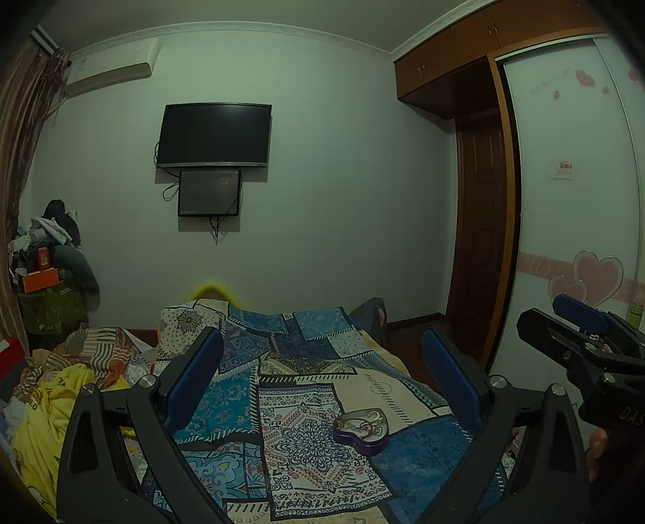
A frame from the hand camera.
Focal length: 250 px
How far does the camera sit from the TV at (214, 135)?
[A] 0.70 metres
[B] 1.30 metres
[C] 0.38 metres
B
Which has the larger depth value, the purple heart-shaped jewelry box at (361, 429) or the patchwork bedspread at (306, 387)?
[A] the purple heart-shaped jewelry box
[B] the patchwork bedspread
B
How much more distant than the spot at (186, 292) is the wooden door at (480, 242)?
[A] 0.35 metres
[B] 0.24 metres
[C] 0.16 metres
A
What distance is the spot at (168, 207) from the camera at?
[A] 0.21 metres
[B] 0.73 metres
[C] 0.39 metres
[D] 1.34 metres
D
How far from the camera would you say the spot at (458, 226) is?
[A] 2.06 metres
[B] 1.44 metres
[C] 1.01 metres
A
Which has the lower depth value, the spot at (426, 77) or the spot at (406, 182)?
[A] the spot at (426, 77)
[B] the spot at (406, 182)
A
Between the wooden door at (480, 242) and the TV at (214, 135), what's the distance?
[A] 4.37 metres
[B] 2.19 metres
B
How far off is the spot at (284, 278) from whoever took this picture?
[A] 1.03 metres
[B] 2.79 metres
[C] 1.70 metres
C
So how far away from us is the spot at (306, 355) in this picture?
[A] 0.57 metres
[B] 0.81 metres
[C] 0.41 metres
B
